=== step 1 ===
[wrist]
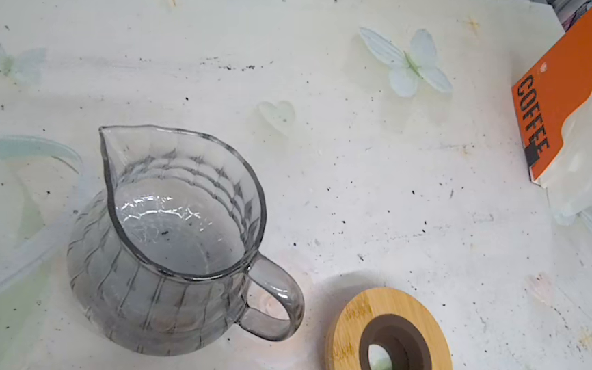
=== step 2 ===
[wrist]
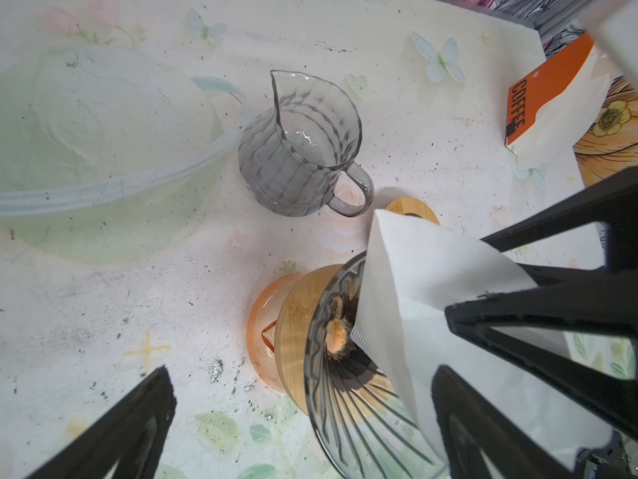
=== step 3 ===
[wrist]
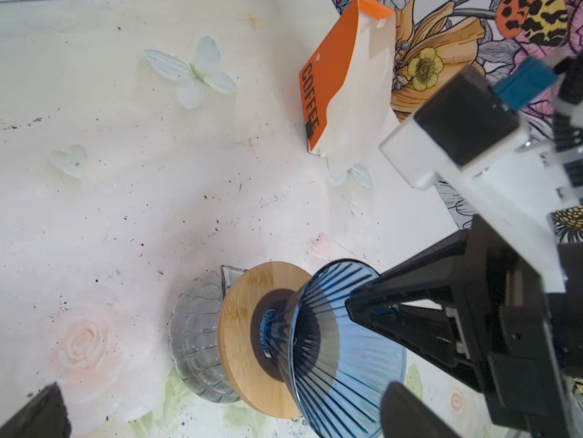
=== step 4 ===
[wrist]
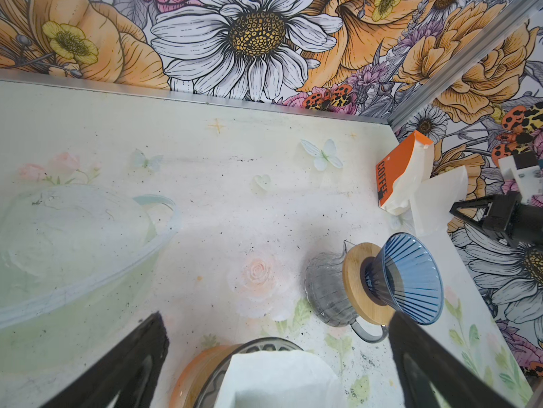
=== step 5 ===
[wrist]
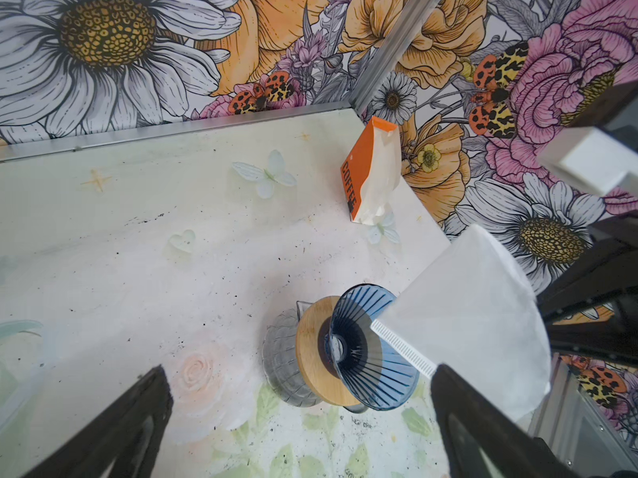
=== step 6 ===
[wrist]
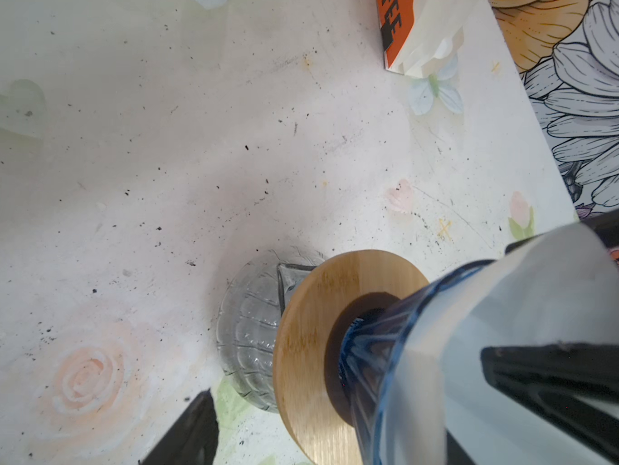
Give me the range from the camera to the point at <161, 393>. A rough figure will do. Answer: 20 cm
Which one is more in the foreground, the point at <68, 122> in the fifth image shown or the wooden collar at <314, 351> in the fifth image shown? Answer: the wooden collar at <314, 351> in the fifth image shown
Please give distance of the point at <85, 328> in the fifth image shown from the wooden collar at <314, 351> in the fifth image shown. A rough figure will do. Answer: 25 cm
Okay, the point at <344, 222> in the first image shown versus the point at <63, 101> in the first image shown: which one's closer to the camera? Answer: the point at <63, 101> in the first image shown
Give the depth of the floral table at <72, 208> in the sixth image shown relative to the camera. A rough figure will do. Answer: 19 cm
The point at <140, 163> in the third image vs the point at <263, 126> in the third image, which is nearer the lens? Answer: the point at <140, 163> in the third image
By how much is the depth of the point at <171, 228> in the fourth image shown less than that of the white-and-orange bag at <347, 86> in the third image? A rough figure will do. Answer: 8 cm
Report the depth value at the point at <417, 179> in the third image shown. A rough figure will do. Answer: 18 cm
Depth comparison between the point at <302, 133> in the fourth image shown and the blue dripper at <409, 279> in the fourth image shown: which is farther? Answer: the point at <302, 133> in the fourth image shown
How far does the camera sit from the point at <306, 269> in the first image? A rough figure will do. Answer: 35 cm
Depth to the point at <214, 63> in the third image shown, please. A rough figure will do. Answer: 42 cm
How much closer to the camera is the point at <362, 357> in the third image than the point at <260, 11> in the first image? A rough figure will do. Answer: 21 cm
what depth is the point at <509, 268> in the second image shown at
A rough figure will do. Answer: 13 cm
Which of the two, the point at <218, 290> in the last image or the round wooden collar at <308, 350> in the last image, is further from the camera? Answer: the point at <218, 290> in the last image
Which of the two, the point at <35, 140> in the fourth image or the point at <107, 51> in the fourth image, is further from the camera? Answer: the point at <107, 51> in the fourth image
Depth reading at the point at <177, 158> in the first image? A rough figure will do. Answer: 26 cm
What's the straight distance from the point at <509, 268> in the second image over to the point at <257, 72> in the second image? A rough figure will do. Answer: 31 cm
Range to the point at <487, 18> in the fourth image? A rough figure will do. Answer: 51 cm
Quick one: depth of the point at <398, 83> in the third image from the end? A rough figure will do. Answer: 63 cm
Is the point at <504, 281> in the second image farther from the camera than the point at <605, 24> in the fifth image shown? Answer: no
